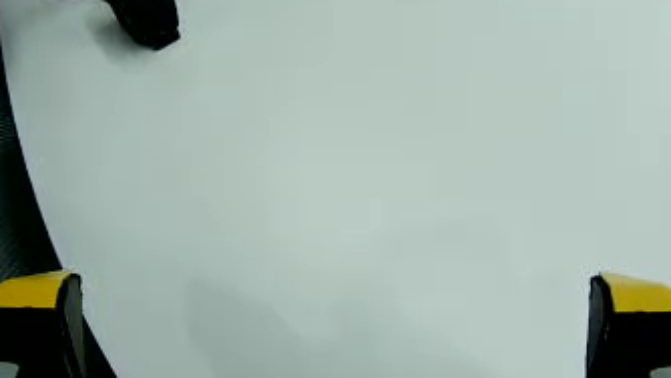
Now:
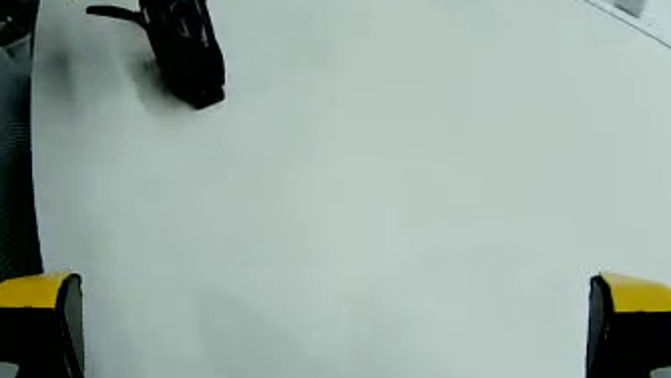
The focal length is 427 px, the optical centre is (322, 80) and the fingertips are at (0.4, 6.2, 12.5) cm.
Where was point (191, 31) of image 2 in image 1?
out of view
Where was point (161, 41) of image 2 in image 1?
out of view
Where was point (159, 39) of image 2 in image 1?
out of view
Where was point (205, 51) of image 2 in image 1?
out of view
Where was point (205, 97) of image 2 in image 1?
[163, 37]
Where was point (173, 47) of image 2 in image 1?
out of view
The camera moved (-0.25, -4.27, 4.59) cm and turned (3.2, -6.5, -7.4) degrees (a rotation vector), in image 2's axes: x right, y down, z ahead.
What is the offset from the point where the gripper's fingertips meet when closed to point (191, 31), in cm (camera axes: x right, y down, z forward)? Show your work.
Same point in image 1: out of view, so can't triangulate
Depth by eye ≈ 29.3 cm
Right of the camera ≈ -9.3 cm
Down from the camera ≈ -3.5 cm
From the fingertips = (right, down, depth) - fingertips = (-9.3, -3.5, 29.3) - (0.4, 6.2, 12.5) = (-9.7, -9.7, 16.8) cm
If I closed now, would that point be between the fingertips? no
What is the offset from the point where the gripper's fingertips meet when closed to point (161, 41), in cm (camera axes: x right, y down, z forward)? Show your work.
Same point in image 1: out of view, so can't triangulate
Depth by eye ≈ 30.0 cm
Right of the camera ≈ -11.9 cm
Down from the camera ≈ -2.9 cm
From the fingertips = (right, down, depth) - fingertips = (-11.9, -2.9, 30.0) - (0.4, 6.2, 12.5) = (-12.3, -9.1, 17.5) cm
If I closed now, would that point be between the fingertips? no
